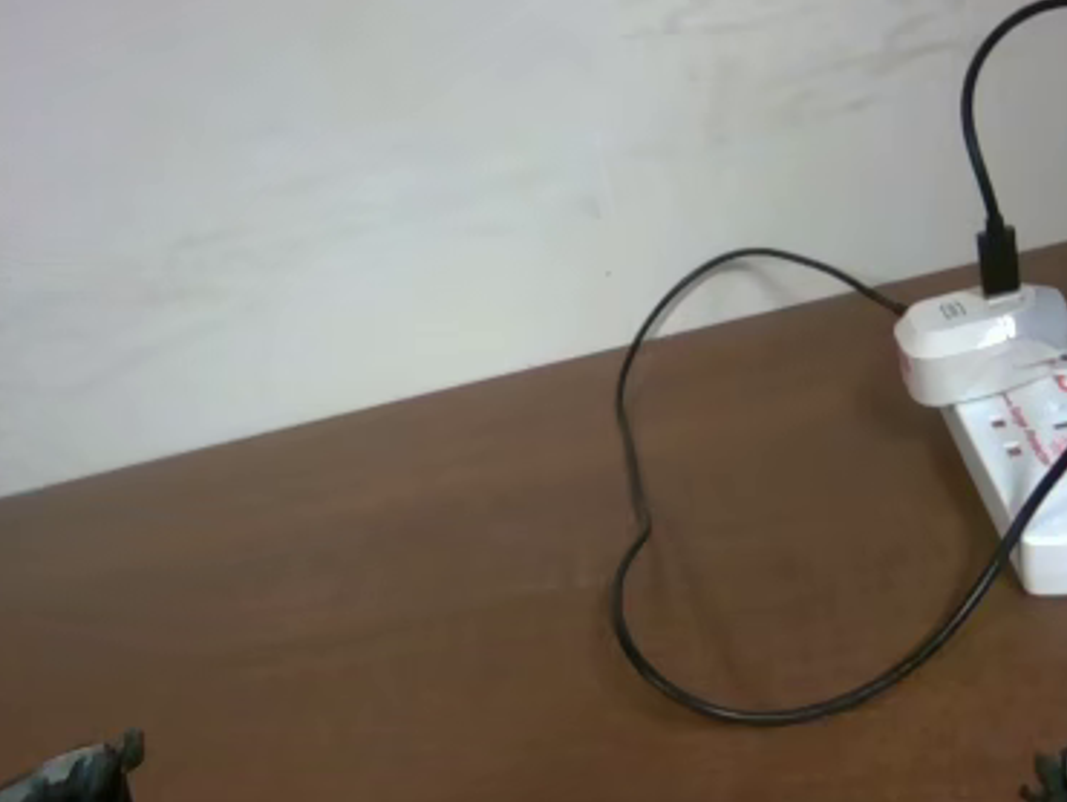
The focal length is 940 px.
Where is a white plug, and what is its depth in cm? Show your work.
Position in the image: (984, 344)
Endpoints: (973, 290), (997, 391)
Span in pixels = sqrt((997 - 973)^2 + (391 - 290)^2) = 104 px
Physical span ≈ 4.5 cm
Distance from the camera = focal length * physical span / span in pixels = 940 * 4.5 / 104 = 40.7 cm
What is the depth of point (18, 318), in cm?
65.9
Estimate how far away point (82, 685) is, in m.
0.467
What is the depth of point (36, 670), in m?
0.493
